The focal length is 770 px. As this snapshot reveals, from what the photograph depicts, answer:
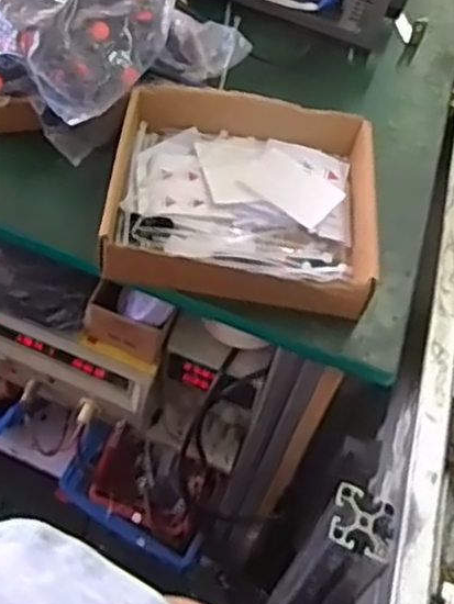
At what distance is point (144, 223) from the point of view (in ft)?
2.13

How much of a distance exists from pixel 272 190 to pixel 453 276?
0.16m

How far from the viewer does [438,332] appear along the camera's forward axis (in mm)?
650

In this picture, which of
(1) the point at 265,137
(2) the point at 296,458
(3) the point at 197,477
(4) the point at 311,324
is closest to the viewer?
(4) the point at 311,324

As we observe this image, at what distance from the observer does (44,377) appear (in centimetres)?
92.5

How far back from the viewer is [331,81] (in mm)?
796

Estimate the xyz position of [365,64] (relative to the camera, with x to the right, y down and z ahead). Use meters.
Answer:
(0.149, -0.255, 0.814)

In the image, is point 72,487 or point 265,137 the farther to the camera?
point 72,487

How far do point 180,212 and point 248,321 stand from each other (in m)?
0.10

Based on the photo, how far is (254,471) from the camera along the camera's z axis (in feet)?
3.04

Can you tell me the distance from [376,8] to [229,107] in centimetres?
19.8

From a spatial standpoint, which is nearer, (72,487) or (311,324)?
(311,324)

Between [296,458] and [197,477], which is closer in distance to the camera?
[296,458]

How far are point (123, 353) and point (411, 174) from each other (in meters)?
0.36

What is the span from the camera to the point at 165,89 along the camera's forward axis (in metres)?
0.68

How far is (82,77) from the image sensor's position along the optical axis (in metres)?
0.64

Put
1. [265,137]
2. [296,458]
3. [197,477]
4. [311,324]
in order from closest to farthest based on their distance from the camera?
[311,324] < [265,137] < [296,458] < [197,477]

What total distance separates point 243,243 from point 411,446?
0.650 ft

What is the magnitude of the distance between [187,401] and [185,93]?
38.4cm

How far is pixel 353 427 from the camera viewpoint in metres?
0.75

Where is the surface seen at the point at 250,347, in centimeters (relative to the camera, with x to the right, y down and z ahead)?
(2.1, 4.3, 84.6)

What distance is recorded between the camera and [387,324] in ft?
2.14

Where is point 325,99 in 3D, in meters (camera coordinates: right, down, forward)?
(0.103, -0.210, 0.787)
